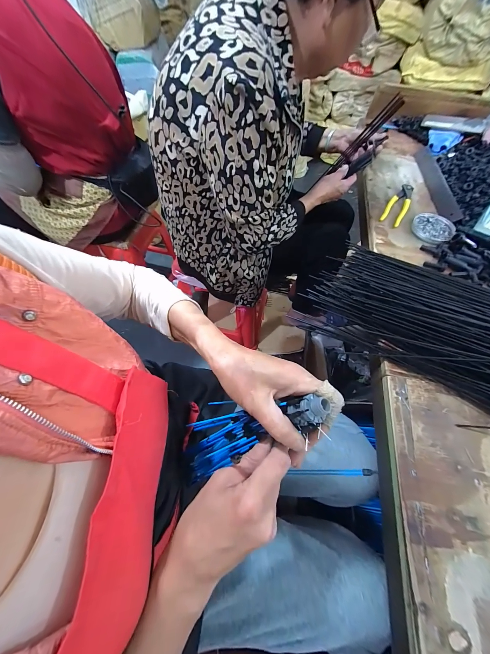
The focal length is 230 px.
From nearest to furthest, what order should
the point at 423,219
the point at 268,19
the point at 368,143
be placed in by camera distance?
the point at 268,19
the point at 423,219
the point at 368,143

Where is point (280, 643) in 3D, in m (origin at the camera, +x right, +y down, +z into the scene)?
(0.043, 0.388, 0.288)

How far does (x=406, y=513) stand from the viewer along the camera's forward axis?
0.290 metres

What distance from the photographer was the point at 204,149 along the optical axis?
0.438 metres

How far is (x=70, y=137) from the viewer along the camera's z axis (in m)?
0.559

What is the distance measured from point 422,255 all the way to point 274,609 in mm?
643

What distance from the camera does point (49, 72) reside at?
483 millimetres

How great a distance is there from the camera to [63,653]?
0.128m

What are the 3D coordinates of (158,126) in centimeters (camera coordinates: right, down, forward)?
(-17.6, -41.0, 48.1)

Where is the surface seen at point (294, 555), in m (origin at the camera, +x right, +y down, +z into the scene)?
(0.069, 0.316, 0.326)

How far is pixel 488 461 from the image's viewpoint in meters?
0.320

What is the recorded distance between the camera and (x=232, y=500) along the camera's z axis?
7.61 inches

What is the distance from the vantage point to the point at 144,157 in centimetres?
72.5

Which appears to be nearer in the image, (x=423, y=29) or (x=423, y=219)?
(x=423, y=219)

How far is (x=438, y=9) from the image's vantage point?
3.749ft

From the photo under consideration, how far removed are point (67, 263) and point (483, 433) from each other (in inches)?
22.60

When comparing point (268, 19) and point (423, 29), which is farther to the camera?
point (423, 29)

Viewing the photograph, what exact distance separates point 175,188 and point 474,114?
924 millimetres

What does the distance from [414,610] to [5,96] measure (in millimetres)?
1046

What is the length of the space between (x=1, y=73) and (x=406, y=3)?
1.886 metres

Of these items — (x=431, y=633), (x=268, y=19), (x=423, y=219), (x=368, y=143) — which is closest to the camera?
(x=431, y=633)

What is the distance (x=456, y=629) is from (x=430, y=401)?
239 mm

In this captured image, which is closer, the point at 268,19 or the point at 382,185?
the point at 268,19
